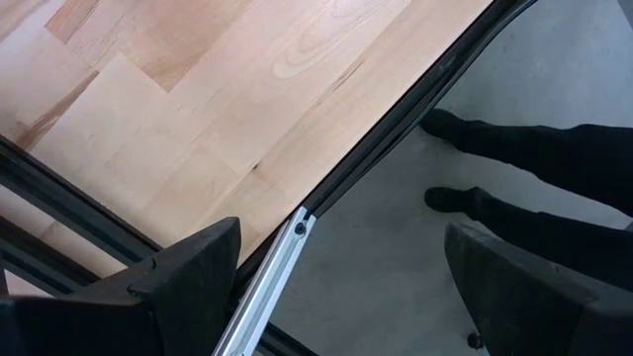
1. Please report the distance between the lens and pixel x=522, y=295. In centimetres, please. Leave out the unit.
7.4
2. From the camera, how far is pixel x=78, y=115, in centimetres? Leave out the unit.
24.3
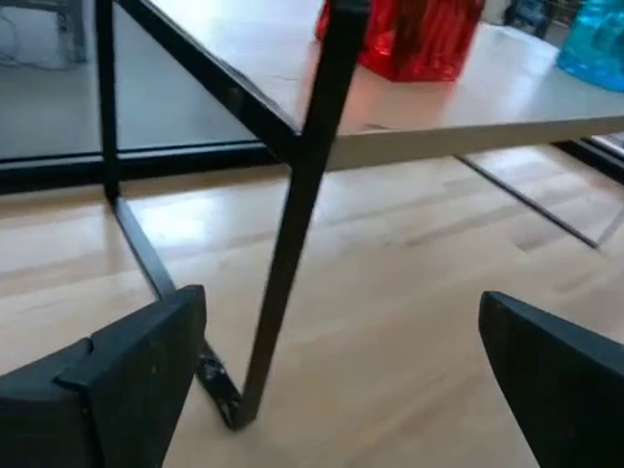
3. Please report the distance between the lens and pixel x=455, y=63. In centimetres, please. Leave out the unit.
18.7
4. From the camera, how far is pixel x=358, y=138, in centimetres? Leave out the unit.
11.7
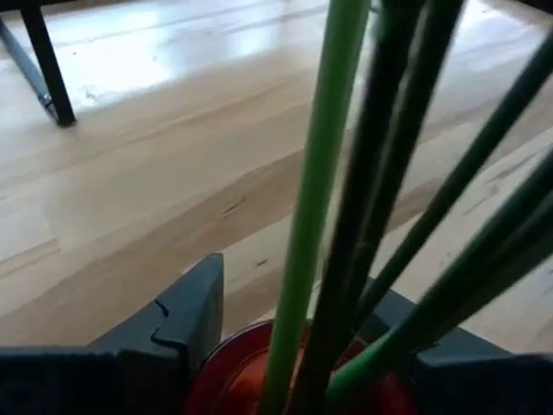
5. Please report the distance between the lens and pixel x=471, y=22. In centimetres, please. Leave out the unit.
48.8
6. From the camera, how far is pixel x=527, y=43, in centimetres? Leave out the unit.
46.8
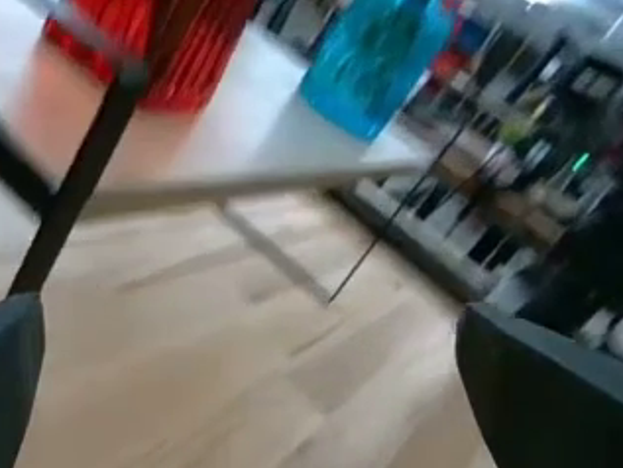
7. Please report the distance between the lens and pixel x=386, y=63. In centimetres, please. Leave out the unit.
40.8
8. From the camera, how far is pixel x=447, y=459, in centimetres? Leave out the unit.
45.9
